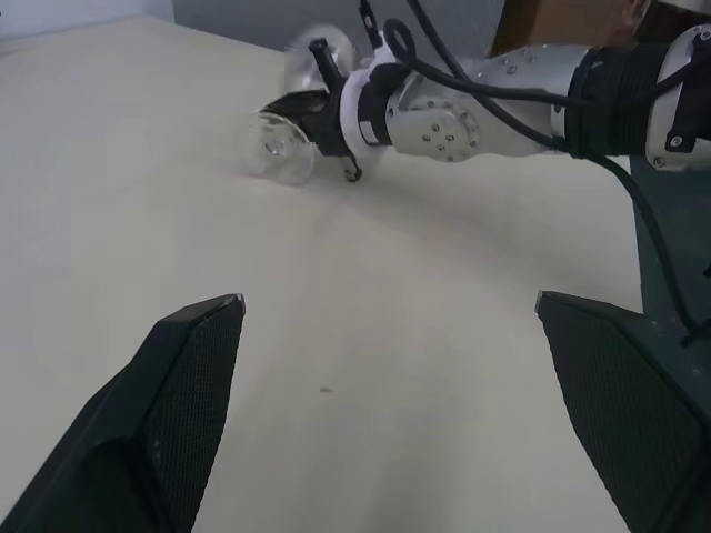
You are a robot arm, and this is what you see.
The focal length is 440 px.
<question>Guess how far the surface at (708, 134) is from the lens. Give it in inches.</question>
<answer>Around 8.3 in.</answer>
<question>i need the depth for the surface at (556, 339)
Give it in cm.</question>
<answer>Looks like 9.3 cm.</answer>
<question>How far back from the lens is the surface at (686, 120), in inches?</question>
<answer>8.3 in, roughly.</answer>
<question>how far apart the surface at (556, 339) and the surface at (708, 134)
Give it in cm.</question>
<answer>My estimate is 19.2 cm.</answer>
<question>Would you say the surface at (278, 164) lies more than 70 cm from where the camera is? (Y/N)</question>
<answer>N</answer>
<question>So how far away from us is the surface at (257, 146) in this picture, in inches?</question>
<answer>Its depth is about 14.8 in.</answer>
